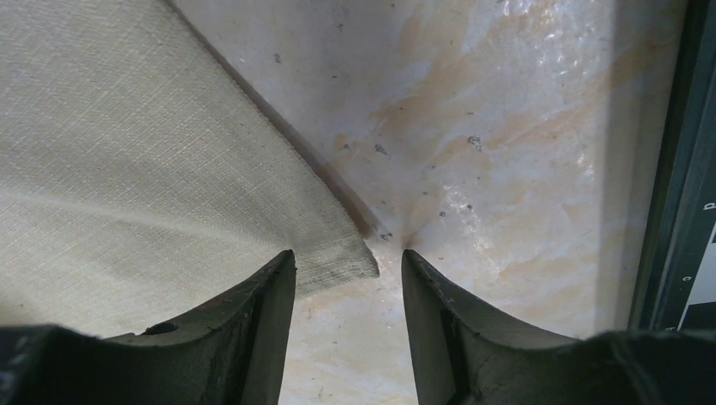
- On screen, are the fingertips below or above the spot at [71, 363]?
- Above
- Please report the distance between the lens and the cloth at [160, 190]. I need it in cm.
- Approx. 13.4 centimetres
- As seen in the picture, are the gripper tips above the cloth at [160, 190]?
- No
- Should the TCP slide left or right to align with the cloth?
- Left
